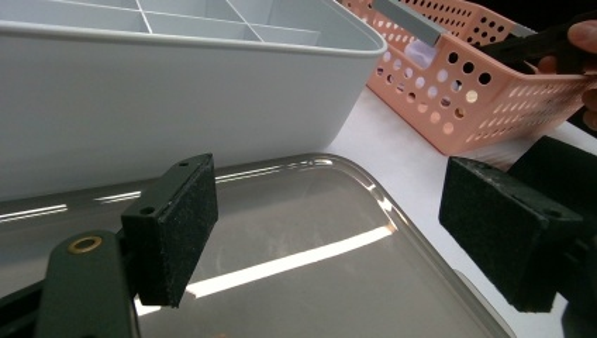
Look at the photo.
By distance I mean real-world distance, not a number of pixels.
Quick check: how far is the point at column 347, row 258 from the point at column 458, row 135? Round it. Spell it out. sixteen centimetres
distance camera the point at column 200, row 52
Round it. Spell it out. eleven centimetres
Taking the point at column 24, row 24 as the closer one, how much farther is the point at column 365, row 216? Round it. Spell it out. ten centimetres
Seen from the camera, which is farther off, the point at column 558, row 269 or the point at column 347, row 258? the point at column 347, row 258
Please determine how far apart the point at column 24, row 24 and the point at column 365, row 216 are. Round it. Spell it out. seventeen centimetres
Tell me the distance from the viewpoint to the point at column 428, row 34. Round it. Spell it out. twenty-four centimetres
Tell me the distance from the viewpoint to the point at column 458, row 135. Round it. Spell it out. twenty-five centimetres
